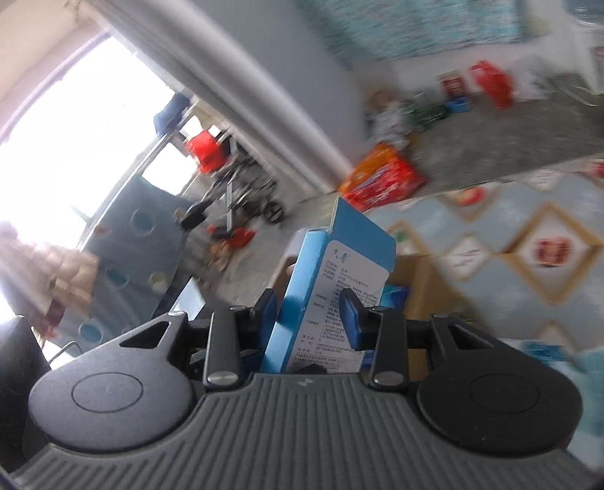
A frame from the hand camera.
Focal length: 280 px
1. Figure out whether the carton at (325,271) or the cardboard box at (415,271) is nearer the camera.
Checking the cardboard box at (415,271) against the carton at (325,271), the one with less depth is the carton.
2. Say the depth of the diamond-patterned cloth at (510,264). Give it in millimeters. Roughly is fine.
The estimated depth of the diamond-patterned cloth at (510,264) from the camera is 353 mm.
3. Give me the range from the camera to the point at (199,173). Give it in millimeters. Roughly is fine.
Along the camera's viewing axis, the point at (199,173) is 2617 mm out.
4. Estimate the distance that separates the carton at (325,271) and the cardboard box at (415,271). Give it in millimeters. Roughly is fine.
The vector from the carton at (325,271) to the cardboard box at (415,271) has a length of 262 mm.
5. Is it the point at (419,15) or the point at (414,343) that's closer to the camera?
The nearer to the camera, of the point at (419,15) and the point at (414,343), is the point at (414,343).
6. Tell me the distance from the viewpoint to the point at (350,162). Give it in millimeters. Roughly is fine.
The distance from the camera to the point at (350,162) comes out to 1652 mm.
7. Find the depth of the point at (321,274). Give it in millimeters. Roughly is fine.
From the viewpoint of this photo, the point at (321,274) is 127 mm away.
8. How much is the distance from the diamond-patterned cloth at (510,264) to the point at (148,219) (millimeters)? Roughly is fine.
The distance of the diamond-patterned cloth at (510,264) from the point at (148,219) is about 2617 mm.
